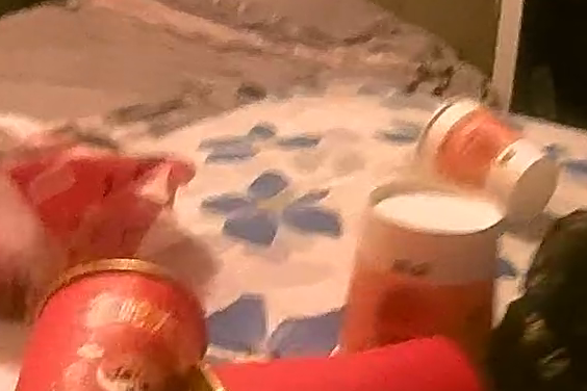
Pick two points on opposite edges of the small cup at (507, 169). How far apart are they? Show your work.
Real span ~ 9.7 cm
Endpoints: (426, 124), (552, 194)
Span in pixels = sqrt((552 - 426)**2 + (194 - 124)**2) = 144 px
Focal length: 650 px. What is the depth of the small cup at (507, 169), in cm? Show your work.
Distance = focal length * real span / span in pixels = 650 * 9.7 / 144 = 43.8 cm
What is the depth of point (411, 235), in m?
0.230
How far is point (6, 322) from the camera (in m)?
0.290
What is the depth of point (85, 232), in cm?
28.1
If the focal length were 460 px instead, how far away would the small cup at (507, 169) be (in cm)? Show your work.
Distance = focal length * real span / span in pixels = 460 * 9.7 / 144 = 31.0 cm
